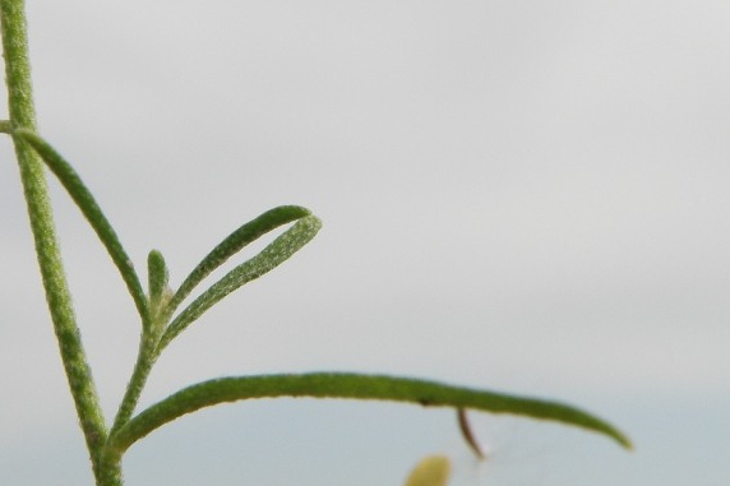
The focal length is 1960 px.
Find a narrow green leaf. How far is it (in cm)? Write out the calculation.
Position in the image: (354, 390)
Edge pixels: (120, 429), (629, 440)
Span in the image = sqrt((629 - 120)^2 + (440 - 429)^2) = 509 px
True span: about 1.5 cm
Distance from the camera = focal length * true span / span in the image = 1960 * 1.5 / 509 = 5.8 cm
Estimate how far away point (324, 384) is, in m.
0.059
